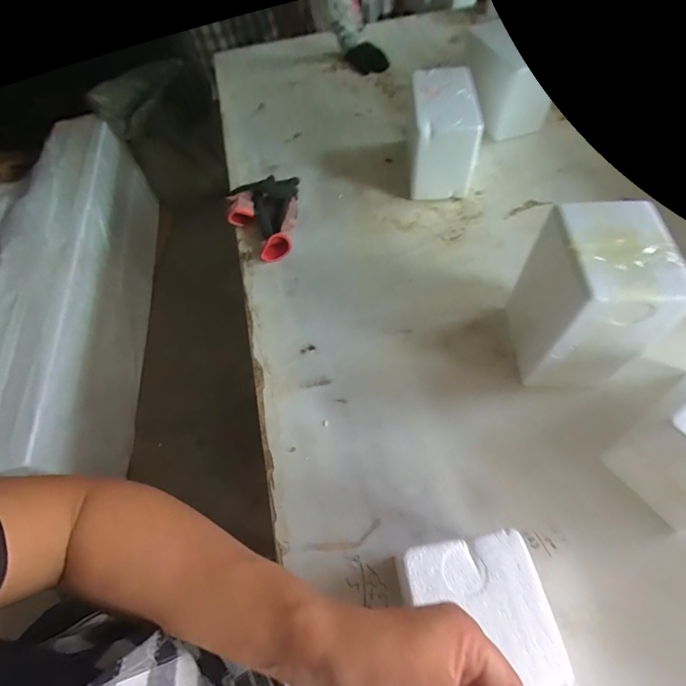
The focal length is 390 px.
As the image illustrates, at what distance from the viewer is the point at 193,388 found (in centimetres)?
154.5

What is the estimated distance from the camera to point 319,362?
626 mm

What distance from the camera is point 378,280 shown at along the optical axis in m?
0.688

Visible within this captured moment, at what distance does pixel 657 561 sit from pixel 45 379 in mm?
1308

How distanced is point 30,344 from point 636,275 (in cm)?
124.6

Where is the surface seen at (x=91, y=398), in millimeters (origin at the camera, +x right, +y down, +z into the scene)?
(-739, 162, 1143)

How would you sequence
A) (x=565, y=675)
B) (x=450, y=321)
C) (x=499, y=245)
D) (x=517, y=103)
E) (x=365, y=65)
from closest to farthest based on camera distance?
(x=565, y=675), (x=450, y=321), (x=499, y=245), (x=517, y=103), (x=365, y=65)

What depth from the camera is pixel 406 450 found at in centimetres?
57.0

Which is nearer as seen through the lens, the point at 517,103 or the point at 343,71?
the point at 517,103

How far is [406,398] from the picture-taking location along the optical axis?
1.960 feet

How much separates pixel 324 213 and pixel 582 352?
1.697 ft

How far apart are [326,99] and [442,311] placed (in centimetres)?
73.8

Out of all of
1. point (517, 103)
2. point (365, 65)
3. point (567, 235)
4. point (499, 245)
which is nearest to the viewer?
point (567, 235)

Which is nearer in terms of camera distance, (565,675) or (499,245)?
(565,675)

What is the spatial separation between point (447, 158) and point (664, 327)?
0.449m

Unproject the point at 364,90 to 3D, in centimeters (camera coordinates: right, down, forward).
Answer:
(5.6, -65.7, 101.3)

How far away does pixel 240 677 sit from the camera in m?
0.337

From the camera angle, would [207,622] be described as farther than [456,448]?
No

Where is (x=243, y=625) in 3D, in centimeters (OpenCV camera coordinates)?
(-5.5, 15.4, 21.3)

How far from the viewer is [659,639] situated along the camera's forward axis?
0.448 meters

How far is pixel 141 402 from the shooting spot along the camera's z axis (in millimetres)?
1505

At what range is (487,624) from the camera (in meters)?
0.329

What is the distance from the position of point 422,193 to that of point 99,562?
0.759 m
